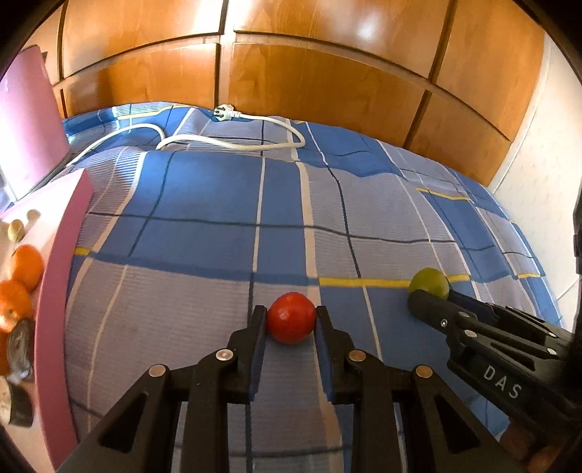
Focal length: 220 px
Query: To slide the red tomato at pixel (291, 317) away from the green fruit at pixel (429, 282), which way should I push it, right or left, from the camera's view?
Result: left
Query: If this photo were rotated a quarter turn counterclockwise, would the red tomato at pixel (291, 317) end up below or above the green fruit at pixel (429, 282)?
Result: below
